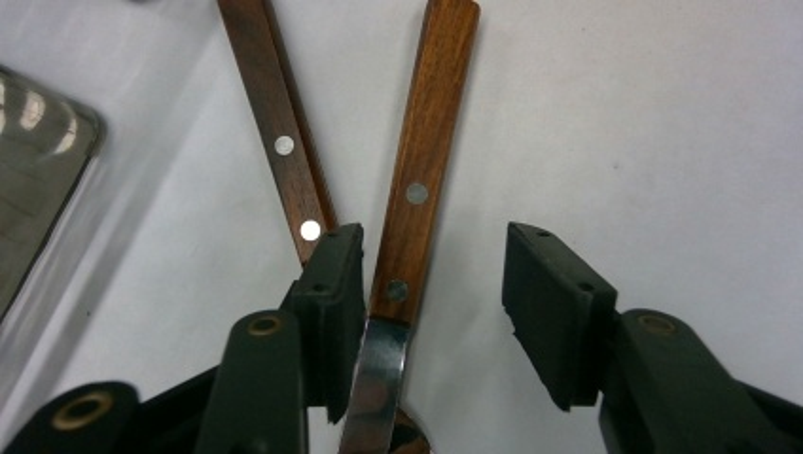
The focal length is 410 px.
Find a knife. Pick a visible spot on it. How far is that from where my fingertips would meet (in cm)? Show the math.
Where the fingertips would meet: pixel (436, 254), depth ≈ 11.4 cm
Knife: pixel (430, 101), depth ≈ 11.9 cm
Forward = object depth − fingertip depth = 11.9 − 11.4 = 0.5 cm
Right of the fingertips ≈ -0.1 cm
Down from the fingertips ≈ -4.4 cm
Straight-line distance = √(forward² + right² + down²) = √(0.5² + (-0.1)² + (-4.4)²) = 4.4 cm
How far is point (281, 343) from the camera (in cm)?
6.2
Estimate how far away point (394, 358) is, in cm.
11.6
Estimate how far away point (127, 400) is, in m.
0.054
